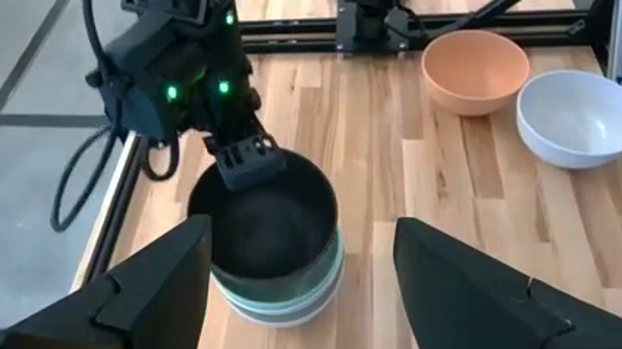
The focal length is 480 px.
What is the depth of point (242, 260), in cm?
46.5
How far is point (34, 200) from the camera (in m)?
1.854
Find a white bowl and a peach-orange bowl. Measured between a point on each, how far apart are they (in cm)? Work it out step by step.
White bowl: pixel (580, 115), depth ≈ 66.0 cm
Peach-orange bowl: pixel (476, 65), depth ≈ 75.2 cm
Offset in the image plane ≈ 13.8 cm
Depth offset = 75.2 - 66.0 = 9.2 cm
Distance = sqrt(offset in the image plane^2 + depth offset^2) = sqrt(13.8^2 + 9.2^2) = 16.6 cm
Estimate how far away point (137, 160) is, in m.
0.759
